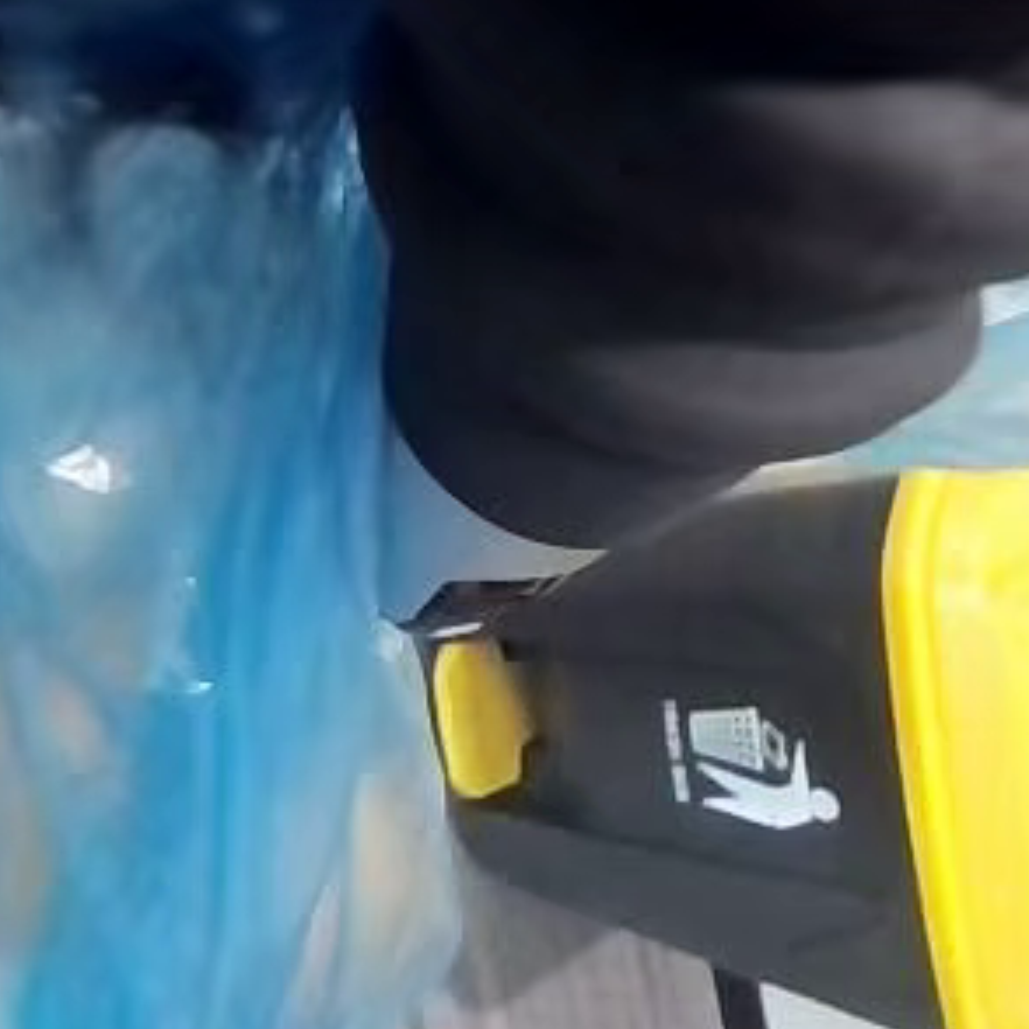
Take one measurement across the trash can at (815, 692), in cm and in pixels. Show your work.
Physical size ≈ 28.7 cm
Edge pixels: (793, 492), (850, 1010)
Apparent size = sqrt((850 - 793)^2 + (1010 - 492)^2) = 521 px
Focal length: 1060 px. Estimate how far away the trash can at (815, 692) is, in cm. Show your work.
Depth = focal length * physical size / apparent size = 1060 * 28.7 / 521 = 58.4 cm
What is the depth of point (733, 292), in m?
0.060
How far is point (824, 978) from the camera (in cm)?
60.1
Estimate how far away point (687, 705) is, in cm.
65.5
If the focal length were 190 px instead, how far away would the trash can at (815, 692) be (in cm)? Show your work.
Depth = focal length * physical size / apparent size = 190 * 28.7 / 521 = 10.5 cm
